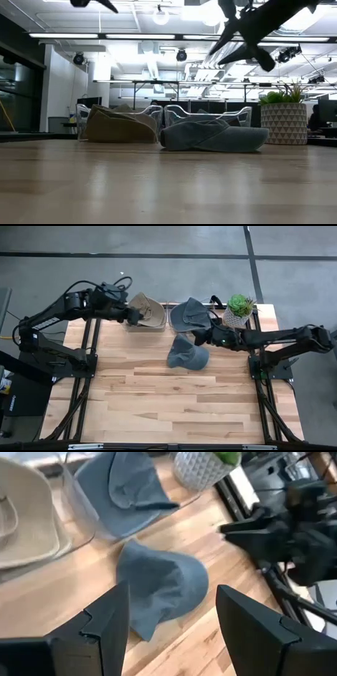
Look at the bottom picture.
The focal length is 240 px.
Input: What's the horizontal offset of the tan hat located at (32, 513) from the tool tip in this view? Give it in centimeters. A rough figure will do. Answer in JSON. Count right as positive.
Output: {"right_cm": -22}
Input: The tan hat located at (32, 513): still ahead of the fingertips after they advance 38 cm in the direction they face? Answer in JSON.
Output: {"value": false}
